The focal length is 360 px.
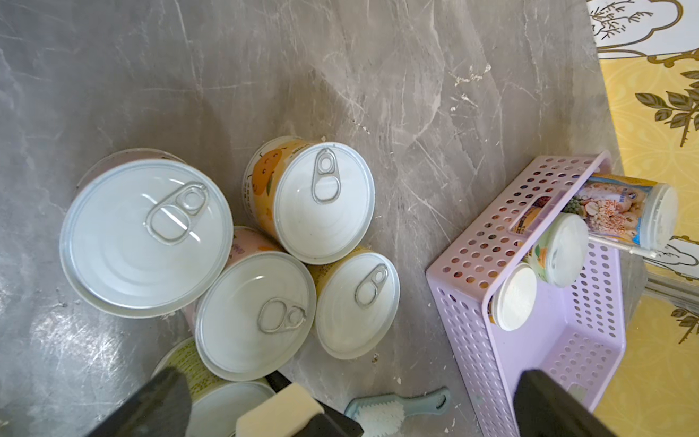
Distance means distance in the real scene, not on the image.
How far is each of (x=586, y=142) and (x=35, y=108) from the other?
2.129 ft

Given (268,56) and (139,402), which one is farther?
(268,56)

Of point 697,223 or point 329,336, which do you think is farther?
point 697,223

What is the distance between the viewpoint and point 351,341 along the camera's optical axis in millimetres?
266

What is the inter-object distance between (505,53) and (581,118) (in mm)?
216

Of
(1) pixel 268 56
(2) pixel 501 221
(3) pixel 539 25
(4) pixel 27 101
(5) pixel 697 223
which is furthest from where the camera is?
(5) pixel 697 223

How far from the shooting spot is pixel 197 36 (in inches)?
8.58

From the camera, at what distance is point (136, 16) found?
0.198m

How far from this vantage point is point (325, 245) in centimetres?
23.6

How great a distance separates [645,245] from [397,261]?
24.7 centimetres

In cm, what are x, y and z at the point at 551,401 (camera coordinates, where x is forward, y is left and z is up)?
(8.5, -4.6, -3.9)

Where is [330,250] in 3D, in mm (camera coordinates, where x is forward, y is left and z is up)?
(239, 13, -19)

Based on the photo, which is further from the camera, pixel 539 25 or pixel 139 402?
pixel 539 25

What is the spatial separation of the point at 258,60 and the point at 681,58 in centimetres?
59.8

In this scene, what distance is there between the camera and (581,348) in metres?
0.584

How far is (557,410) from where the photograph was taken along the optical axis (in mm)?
83

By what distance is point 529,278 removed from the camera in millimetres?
367

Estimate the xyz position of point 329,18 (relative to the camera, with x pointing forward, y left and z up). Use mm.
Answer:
(265, 16, 146)

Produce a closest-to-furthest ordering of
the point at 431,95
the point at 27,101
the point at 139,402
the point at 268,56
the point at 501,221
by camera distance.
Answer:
the point at 139,402 < the point at 27,101 < the point at 268,56 < the point at 431,95 < the point at 501,221

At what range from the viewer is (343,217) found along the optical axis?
24.0 cm

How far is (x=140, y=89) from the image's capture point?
0.207 m

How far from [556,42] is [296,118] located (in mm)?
385

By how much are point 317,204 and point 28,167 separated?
0.157 metres
